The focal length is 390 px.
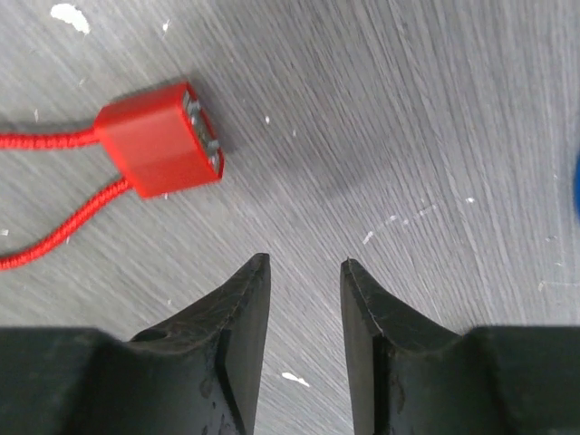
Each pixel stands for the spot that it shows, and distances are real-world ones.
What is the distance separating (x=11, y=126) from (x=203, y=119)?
0.067 meters

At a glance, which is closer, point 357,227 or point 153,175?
point 153,175

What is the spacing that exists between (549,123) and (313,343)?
17.2cm

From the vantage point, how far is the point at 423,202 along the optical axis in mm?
180

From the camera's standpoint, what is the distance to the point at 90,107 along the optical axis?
5.48 inches

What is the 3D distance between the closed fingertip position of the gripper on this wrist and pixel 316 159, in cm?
4.3

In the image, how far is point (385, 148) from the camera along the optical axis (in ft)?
0.524

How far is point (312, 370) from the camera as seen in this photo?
260mm

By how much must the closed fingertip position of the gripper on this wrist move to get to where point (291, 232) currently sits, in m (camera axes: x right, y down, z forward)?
(-0.005, -0.010, 0.034)

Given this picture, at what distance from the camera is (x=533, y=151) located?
16.7cm

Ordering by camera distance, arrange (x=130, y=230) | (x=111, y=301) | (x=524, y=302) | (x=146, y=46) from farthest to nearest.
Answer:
(x=524, y=302) > (x=111, y=301) > (x=130, y=230) > (x=146, y=46)

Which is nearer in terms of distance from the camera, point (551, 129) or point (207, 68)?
point (207, 68)

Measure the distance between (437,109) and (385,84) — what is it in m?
0.025

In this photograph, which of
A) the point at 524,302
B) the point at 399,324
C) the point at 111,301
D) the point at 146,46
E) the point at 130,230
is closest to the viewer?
the point at 399,324

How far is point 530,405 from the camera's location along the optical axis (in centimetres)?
2.9

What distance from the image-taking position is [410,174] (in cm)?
16.9

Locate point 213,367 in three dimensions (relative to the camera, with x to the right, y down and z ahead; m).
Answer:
(-0.012, 0.024, 0.063)

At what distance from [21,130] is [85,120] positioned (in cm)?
2.3

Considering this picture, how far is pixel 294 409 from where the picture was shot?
292 mm

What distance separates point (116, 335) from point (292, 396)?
131 mm

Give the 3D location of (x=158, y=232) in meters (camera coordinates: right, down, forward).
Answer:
(-0.058, 0.007, 0.176)

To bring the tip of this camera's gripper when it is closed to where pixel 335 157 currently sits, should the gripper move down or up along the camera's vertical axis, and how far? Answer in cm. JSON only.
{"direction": "up", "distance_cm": 4.2}

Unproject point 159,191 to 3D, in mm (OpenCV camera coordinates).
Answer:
(-46, -9, 142)

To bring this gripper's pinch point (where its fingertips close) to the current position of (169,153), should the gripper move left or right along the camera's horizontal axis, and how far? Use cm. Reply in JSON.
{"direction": "left", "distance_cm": 4.5}

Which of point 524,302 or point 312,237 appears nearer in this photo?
point 312,237

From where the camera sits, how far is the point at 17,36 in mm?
124

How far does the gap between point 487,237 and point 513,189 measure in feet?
0.099
